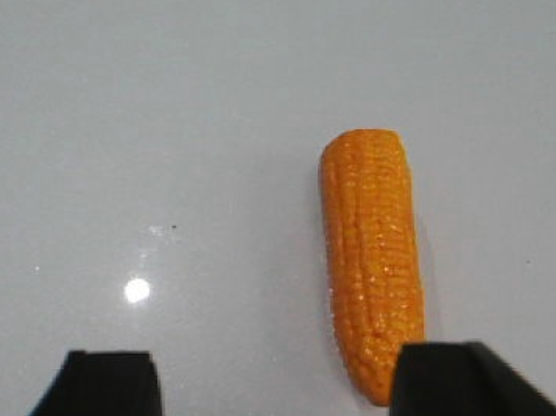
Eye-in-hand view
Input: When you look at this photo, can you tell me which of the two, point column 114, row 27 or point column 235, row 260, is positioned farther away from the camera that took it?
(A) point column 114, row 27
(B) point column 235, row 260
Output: A
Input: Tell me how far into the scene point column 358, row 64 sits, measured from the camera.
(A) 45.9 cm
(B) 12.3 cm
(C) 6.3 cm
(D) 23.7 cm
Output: A
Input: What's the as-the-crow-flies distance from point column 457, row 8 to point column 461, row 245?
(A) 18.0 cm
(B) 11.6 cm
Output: A
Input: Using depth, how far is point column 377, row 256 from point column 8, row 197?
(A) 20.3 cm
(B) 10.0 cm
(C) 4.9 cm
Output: A
